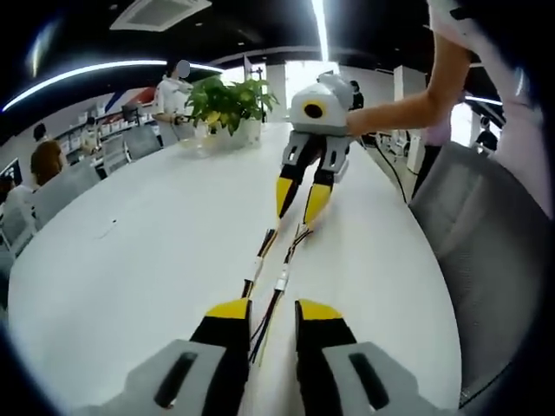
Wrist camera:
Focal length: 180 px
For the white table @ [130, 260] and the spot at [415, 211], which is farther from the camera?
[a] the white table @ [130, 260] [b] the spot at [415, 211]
[b]
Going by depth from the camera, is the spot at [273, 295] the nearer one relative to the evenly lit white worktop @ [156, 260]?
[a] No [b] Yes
[b]
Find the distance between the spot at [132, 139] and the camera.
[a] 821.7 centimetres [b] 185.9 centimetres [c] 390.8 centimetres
[b]
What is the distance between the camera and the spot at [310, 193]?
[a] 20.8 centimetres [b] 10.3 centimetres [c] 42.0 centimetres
[a]
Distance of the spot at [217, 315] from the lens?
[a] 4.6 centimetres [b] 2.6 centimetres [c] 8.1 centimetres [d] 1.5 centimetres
[c]
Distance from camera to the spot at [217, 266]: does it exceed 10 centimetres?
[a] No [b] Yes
[b]
